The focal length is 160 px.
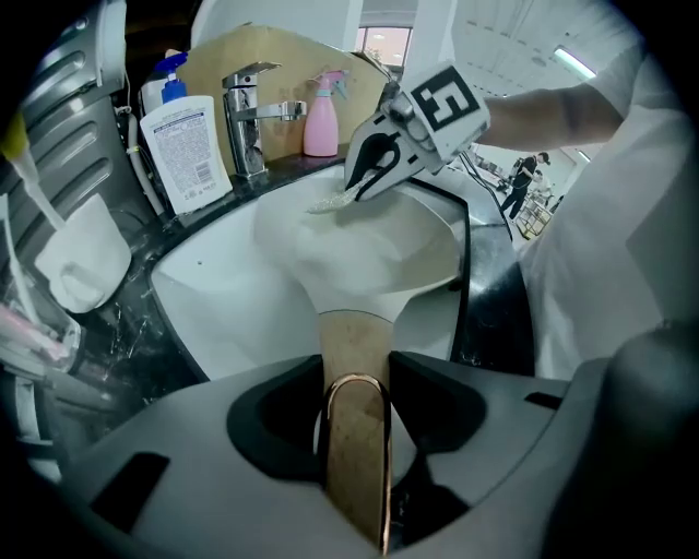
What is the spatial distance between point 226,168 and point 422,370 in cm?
40.3

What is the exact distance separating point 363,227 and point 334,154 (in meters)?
0.214

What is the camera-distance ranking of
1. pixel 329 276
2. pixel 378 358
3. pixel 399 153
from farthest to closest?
pixel 329 276 > pixel 399 153 > pixel 378 358

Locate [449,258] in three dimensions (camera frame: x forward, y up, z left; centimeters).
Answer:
(20.9, 2.6, -13.6)

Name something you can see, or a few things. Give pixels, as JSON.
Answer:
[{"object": "faucet", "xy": [257, 110]}]

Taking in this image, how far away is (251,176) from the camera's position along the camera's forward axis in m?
0.237

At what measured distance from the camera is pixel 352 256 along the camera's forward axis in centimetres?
29.1

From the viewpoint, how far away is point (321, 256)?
0.900 feet

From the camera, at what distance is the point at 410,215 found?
0.298 meters

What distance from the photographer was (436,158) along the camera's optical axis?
15.7cm

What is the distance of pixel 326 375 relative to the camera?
99 millimetres

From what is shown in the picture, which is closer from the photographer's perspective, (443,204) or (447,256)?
(447,256)

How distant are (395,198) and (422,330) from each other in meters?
0.254

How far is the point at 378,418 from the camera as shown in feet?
0.255

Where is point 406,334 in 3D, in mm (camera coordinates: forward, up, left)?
(177, -66, -63)

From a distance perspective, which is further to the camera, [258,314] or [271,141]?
[271,141]

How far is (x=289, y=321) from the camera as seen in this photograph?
17.7cm

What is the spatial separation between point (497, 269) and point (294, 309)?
0.256m
